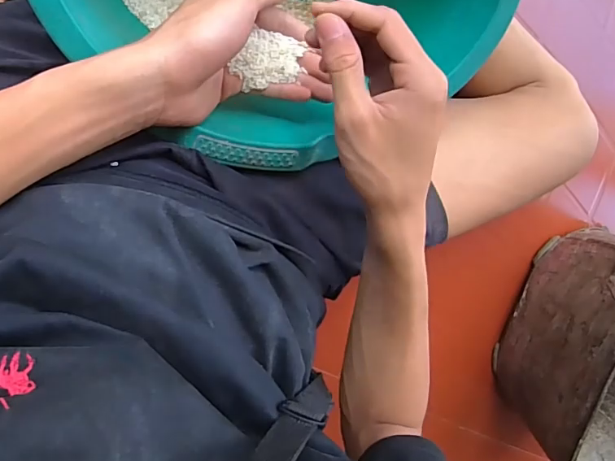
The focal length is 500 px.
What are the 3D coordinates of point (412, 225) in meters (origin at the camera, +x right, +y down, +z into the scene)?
(0.066, -0.004, 0.307)

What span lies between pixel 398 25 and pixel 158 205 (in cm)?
17.2

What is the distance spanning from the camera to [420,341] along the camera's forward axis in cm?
37.4

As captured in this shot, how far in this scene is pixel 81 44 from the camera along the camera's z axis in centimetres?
26.1

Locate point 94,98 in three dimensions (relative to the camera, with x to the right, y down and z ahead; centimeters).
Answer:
(-11.0, -7.3, 24.4)

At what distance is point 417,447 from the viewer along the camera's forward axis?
0.362 meters

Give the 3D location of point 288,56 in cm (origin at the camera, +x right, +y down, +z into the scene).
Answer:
(-0.8, -12.1, 33.7)

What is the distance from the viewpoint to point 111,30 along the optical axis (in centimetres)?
31.6

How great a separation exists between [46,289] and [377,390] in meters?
0.264

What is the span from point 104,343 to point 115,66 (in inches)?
5.87

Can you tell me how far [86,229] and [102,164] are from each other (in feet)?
0.176

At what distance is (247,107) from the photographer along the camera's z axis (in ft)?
1.126

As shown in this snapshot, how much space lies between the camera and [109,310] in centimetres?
24.9

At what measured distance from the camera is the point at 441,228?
17.24 inches

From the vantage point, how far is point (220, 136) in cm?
33.0

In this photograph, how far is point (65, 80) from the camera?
0.238 m
